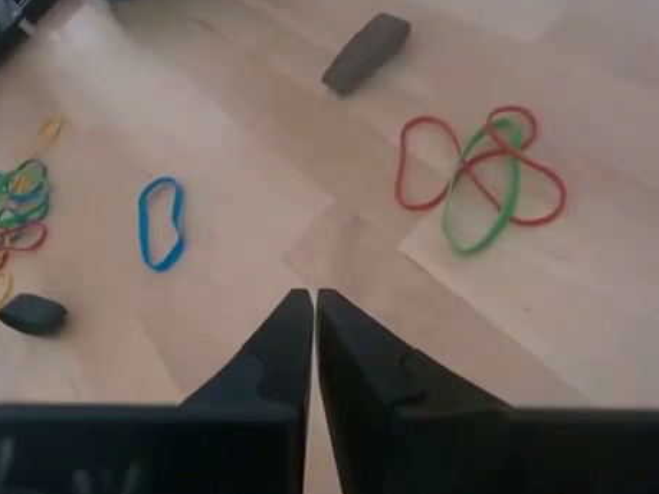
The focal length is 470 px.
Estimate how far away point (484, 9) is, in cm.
29.1
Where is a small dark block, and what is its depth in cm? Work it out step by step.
Position in the image: (377, 42)
Edges: (332, 88), (401, 19)
Apparent span = sqrt((401 - 332)^2 + (88 - 19)^2) = 98 px
Real span: about 6.0 cm
Depth = focal length * real span / apparent span = 470 * 6.0 / 98 = 28.8 cm
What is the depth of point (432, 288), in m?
0.230
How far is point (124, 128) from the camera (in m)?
0.392
